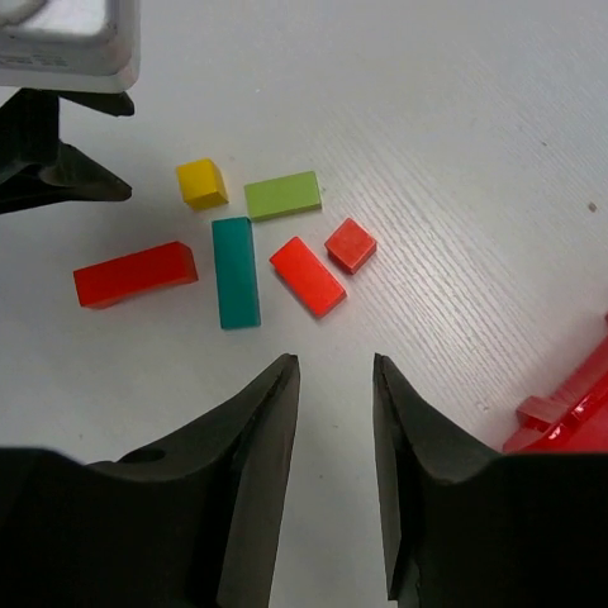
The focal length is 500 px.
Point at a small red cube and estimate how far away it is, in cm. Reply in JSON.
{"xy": [351, 246], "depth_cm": 32.3}
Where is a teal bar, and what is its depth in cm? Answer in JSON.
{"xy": [233, 246], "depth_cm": 34.0}
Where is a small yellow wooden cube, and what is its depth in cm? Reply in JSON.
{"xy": [202, 186], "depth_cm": 33.2}
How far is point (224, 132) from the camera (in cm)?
36.0
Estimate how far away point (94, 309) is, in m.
0.350
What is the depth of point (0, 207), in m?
0.221
